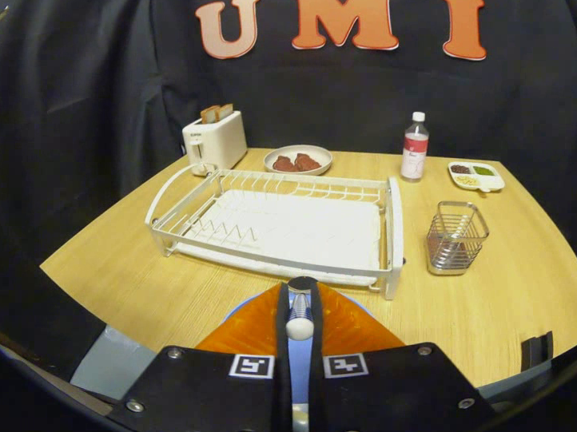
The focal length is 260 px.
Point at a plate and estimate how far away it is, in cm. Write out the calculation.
Location: (324, 157)
Endpoints: (264, 159), (332, 159)
Span in the image = 332 − 264 = 68 px
True span ≈ 19.2 cm
Depth = focal length × true span ÷ span in the image = 260 × 19.2 ÷ 68 = 73.4 cm
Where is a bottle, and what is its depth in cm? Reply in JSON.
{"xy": [415, 135], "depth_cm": 56.0}
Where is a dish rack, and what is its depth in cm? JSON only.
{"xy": [280, 225], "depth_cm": 48.4}
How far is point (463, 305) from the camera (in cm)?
26.7
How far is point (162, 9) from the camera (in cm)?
73.9
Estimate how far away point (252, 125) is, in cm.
95.4
